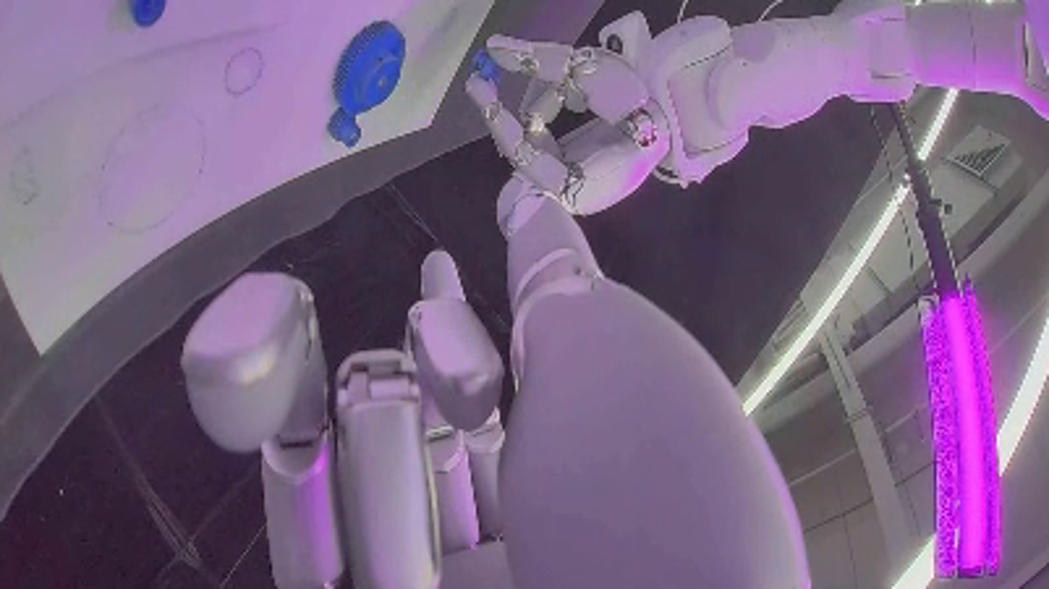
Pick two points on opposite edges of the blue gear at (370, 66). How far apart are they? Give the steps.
True size ≈ 6.1 cm
Endpoints: (342, 109), (396, 29)
Apparent size = √((396 - 342)² + (109 - 29)²) = 97 px
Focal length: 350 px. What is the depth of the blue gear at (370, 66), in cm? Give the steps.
Depth = focal length × true size / apparent size = 350 × 6.1 / 97 = 22.0 cm
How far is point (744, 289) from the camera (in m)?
1.057
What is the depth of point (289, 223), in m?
0.267
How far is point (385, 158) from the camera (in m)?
0.363
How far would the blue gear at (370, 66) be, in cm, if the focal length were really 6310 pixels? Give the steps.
Depth = focal length × true size / apparent size = 6310 × 6.1 / 97 = 396.8 cm
